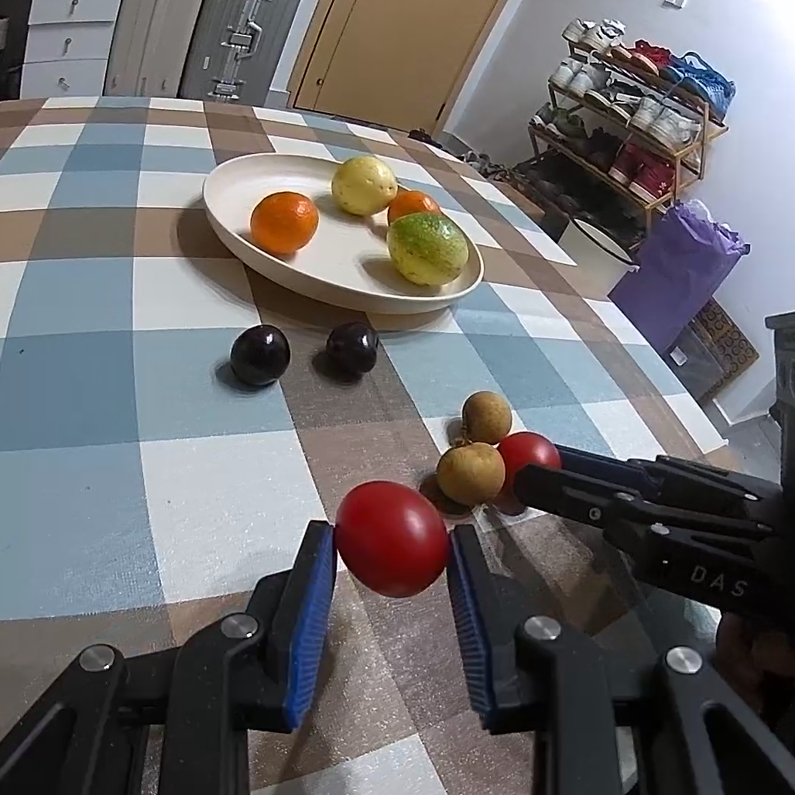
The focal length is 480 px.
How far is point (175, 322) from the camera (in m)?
0.209
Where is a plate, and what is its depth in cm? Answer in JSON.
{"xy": [346, 268], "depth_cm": 28.9}
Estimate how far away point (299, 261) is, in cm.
27.5
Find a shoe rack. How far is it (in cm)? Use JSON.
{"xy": [681, 101], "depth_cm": 109.0}
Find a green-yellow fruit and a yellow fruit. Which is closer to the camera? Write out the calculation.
Green-yellow fruit: at (427, 248), depth ≈ 27.6 cm
Yellow fruit: at (471, 471), depth ≈ 18.8 cm
Comparison: 18.8 < 27.6
Closer: yellow fruit
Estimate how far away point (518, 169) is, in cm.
174.4
